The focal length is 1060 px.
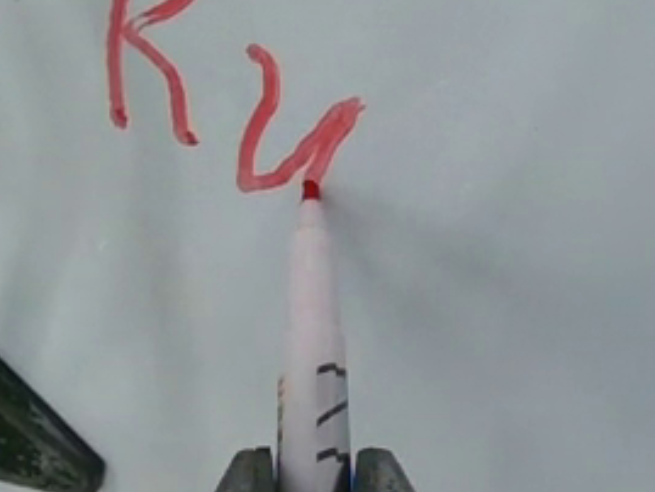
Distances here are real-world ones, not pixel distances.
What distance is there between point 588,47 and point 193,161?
0.074 metres

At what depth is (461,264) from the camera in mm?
196

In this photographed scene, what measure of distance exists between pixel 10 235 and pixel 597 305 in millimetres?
118

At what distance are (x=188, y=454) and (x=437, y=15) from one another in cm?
12.7

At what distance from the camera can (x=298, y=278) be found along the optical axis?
16.8 cm

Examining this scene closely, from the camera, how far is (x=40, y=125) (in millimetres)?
199

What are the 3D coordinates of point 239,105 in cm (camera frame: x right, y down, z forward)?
(-1.5, -2.4, 18.6)

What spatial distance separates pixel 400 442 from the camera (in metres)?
0.228

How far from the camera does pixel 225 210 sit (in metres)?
0.201

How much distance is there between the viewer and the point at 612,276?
18.9 centimetres

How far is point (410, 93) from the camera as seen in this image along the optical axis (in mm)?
177

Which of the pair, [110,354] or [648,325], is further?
[110,354]

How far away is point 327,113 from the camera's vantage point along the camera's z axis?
0.601 ft

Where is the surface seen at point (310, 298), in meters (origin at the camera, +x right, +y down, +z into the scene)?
(-0.003, 0.008, 0.163)

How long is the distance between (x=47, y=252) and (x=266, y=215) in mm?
50

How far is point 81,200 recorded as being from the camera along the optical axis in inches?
8.20

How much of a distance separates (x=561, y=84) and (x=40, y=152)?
0.322 ft

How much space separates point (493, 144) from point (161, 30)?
59mm

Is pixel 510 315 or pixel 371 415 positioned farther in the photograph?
pixel 371 415

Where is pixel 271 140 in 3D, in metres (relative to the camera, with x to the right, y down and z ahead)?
(-0.010, -0.018, 0.189)
